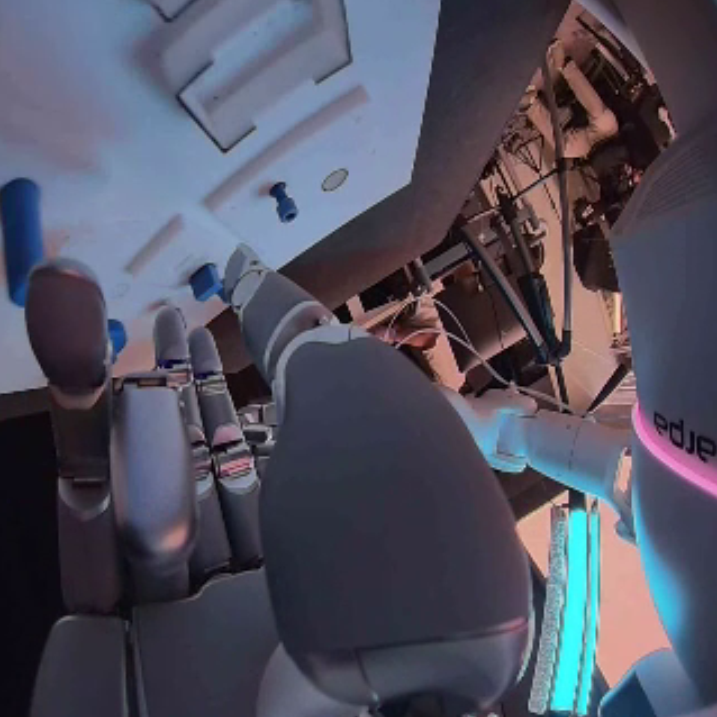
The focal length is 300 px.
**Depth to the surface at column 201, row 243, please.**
0.190 metres

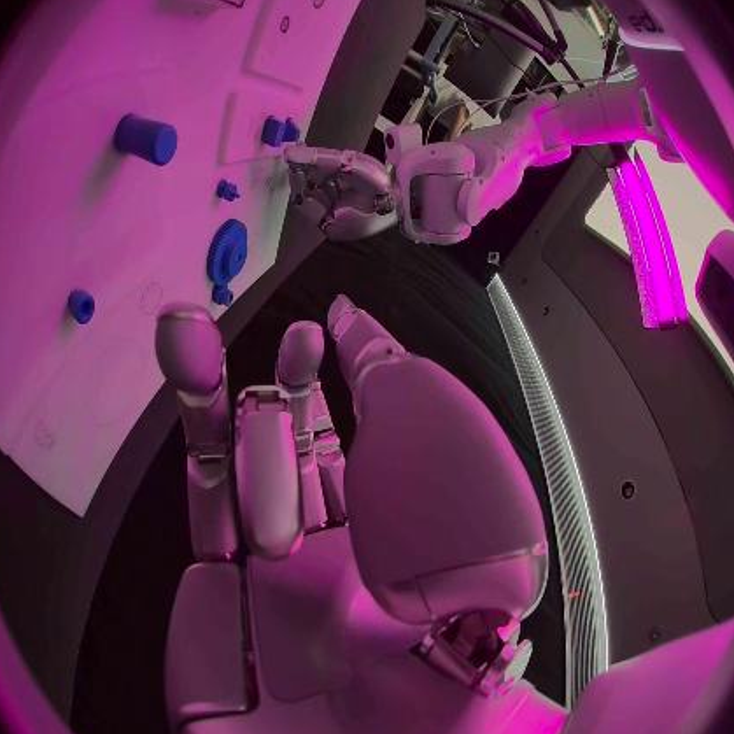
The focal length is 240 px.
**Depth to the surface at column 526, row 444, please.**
1.457 metres

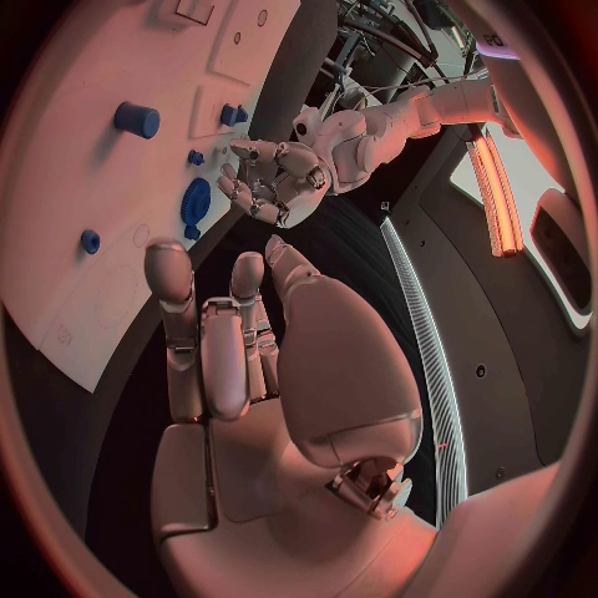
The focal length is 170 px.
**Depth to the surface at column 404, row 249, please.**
2.264 metres

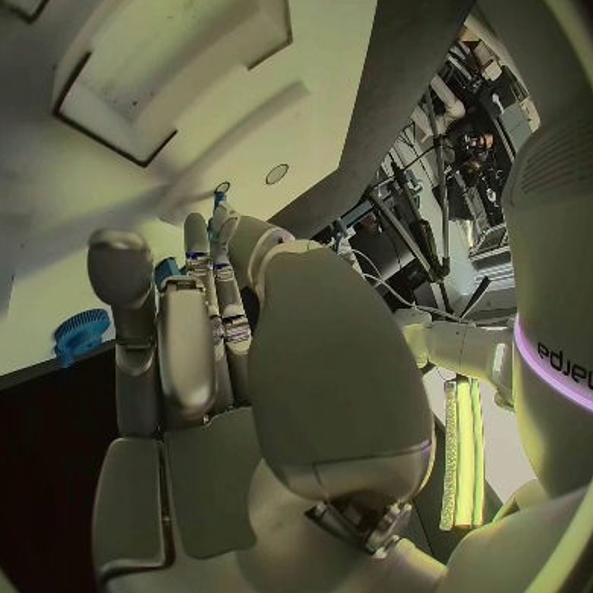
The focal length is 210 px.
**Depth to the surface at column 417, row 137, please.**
2.380 metres

